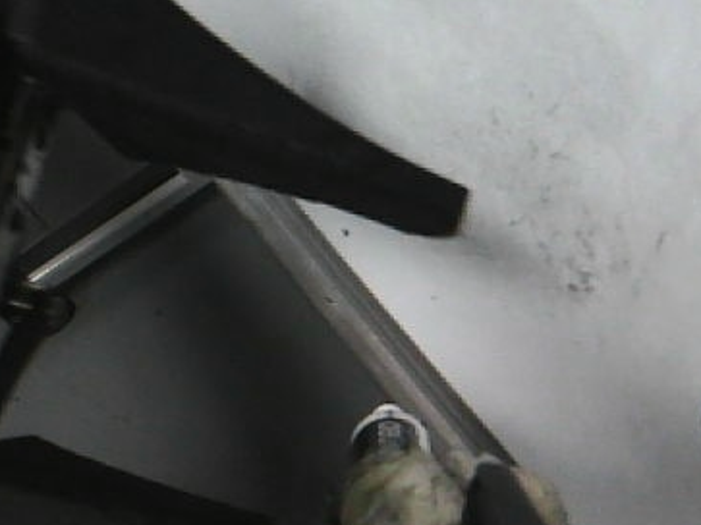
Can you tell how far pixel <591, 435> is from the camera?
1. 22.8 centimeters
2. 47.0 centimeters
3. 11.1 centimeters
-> 1
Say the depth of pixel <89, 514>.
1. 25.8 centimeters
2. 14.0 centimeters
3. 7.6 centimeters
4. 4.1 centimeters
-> 2
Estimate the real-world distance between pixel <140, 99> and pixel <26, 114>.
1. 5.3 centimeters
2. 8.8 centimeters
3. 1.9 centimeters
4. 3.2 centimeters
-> 4
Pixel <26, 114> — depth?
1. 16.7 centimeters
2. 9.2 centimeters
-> 1
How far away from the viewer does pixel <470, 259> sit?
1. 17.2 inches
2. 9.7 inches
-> 2
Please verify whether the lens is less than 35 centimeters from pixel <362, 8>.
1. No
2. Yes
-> 2
